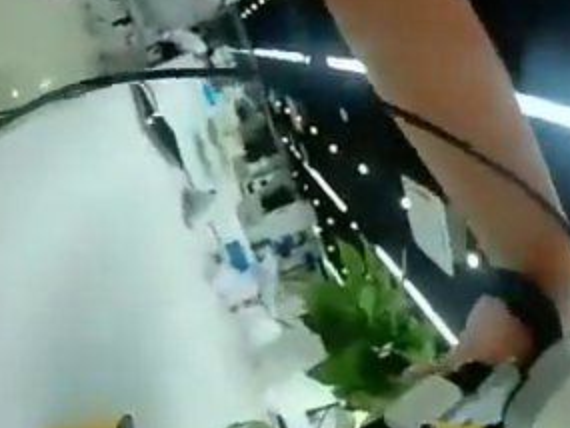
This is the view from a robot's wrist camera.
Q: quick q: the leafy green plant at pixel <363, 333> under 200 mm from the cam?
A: no
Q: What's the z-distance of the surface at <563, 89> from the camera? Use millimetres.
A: 2180 mm
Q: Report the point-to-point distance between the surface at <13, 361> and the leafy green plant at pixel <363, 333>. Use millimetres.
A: 539 mm
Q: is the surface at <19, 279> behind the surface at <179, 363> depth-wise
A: no
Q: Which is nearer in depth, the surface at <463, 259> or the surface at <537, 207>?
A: the surface at <537, 207>
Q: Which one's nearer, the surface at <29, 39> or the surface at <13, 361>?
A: the surface at <13, 361>
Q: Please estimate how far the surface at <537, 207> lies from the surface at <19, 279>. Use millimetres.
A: 265 mm
